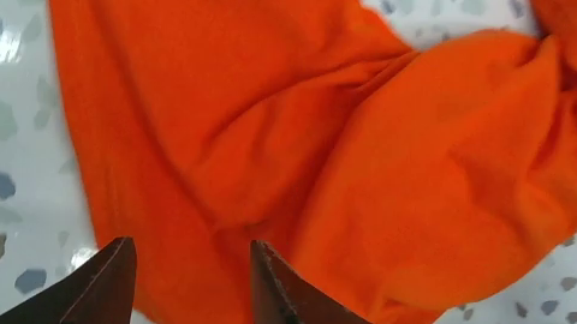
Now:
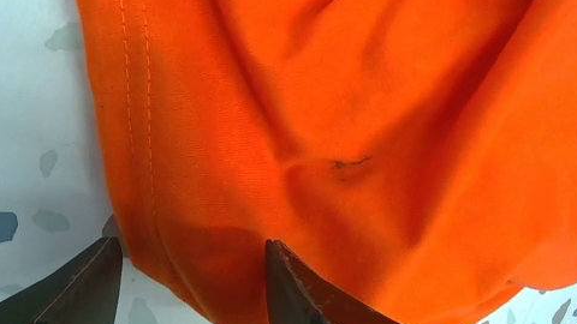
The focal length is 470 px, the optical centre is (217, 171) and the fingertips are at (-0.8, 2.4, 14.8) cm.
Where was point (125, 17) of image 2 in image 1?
[101, 151]
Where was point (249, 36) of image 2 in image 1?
[174, 153]
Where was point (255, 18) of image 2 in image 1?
[177, 143]
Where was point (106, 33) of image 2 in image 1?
[89, 162]
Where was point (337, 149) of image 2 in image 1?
[240, 217]
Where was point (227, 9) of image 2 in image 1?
[161, 140]
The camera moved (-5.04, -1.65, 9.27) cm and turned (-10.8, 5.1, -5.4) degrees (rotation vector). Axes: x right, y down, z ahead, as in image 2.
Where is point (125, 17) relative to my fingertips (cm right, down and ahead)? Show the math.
Same point in image 1: (101, 151)
Lens distortion: small
Without the rotation = (101, 151) rotated by (10.8, -5.1, 5.4) degrees = (58, 45)
Disparity in x = 58 - 125 = -67 px
Pixels from centre = 58 - 217 = -159 px
Depth = (focal length * move right - pixels from centre * move ahead) / disparity = (470 * (-5.04) - (-159) * 9.27) / (-67) = (-2368.8 - (-1473.93)) / (-67) = -894.87 / (-67) = 13.4 cm
Right of the camera = (x - centre x) * depth / focal length = (125 - 217) * 13.4 / 470 = -2.6 cm
Down from the camera = (y - centre y) * depth / focal length = (17 - 171) * 13.4 / 470 = -4.4 cm
From the fingertips = (right, down, depth) - fingertips = (-2.6, -4.4, 13.4) - (-0.8, 2.4, 14.8) = (-1.8, -6.8, -1.4) cm
Between the fingers? no
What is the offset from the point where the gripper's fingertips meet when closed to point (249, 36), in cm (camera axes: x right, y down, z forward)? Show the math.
Same point in image 1: (174, 153)
Lens distortion: small
Without the rotation = (174, 153) rotated by (10.8, -5.1, 5.4) degrees = (136, 56)
Disparity in x = 136 - 249 = -113 px
Pixels from centre = 136 - 217 = -81 px
Depth = (focal length * move right - pixels from centre * move ahead) / disparity = (470 * (-5.04) - (-81) * 9.27) / (-113) = (-2368.8 - (-750.87)) / (-113) = -1617.93 / (-113) = 14.3 cm
Right of the camera = (x - centre x) * depth / focal length = (249 - 217) * 14.3 / 470 = 1.0 cm
Down from the camera = (y - centre y) * depth / focal length = (36 - 171) * 14.3 / 470 = -4.1 cm
From the fingertips = (right, down, depth) - fingertips = (1.0, -4.1, 14.3) - (-0.8, 2.4, 14.8) = (1.8, -6.5, -0.5) cm
Between the fingers? no
